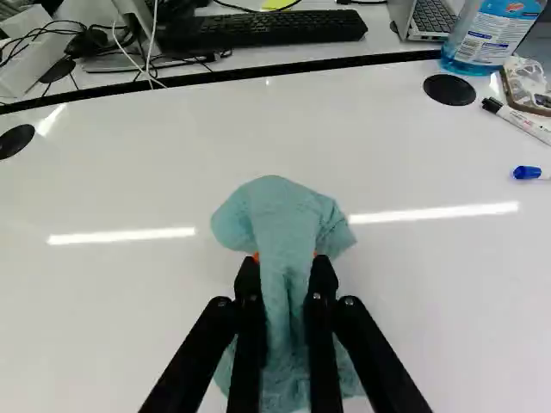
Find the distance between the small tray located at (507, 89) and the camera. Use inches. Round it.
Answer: Close to 14 in.
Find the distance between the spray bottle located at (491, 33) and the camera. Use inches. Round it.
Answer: Close to 12 in.
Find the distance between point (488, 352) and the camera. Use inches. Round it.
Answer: Close to 7 in.
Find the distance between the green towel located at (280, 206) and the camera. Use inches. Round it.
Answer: Close to 6 in.
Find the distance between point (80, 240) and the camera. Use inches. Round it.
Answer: Close to 10 in.
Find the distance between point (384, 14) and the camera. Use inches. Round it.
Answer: Close to 19 in.
